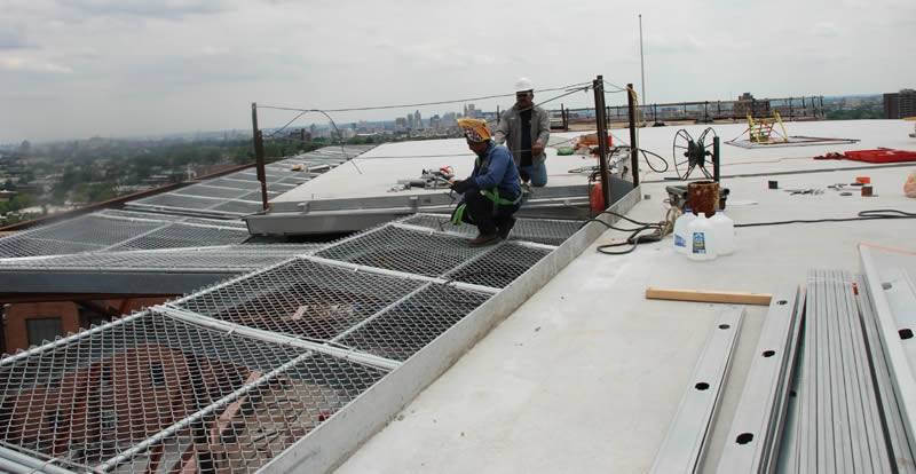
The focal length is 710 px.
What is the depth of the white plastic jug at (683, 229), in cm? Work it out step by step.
Opposite edges: (688, 210), (679, 251)
Real size ≈ 34.0 cm
Apparent size = √((688 - 679)² + (251 - 210)²) = 42 px
Depth = focal length · real size / apparent size = 710 · 34.0 / 42 = 574.8 cm
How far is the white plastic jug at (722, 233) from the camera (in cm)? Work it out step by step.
Opposite edges: (719, 211), (727, 254)
Real size ≈ 35.1 cm
Apparent size = √((727 - 719)² + (254 - 211)²) = 44 px
Depth = focal length · real size / apparent size = 710 · 35.1 / 44 = 566.4 cm
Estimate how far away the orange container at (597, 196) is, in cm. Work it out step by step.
Opposite edges: (594, 182), (598, 214)
Real size ≈ 34.6 cm
Apparent size = √((598 - 594)² + (214 - 182)²) = 32 px
Depth = focal length · real size / apparent size = 710 · 34.6 / 32 = 767.7 cm
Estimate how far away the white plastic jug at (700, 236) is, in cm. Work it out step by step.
Opposite edges: (699, 213), (702, 260)
Real size ≈ 36.5 cm
Apparent size = √((702 - 699)² + (260 - 213)²) = 47 px
Depth = focal length · real size / apparent size = 710 · 36.5 / 47 = 551.4 cm
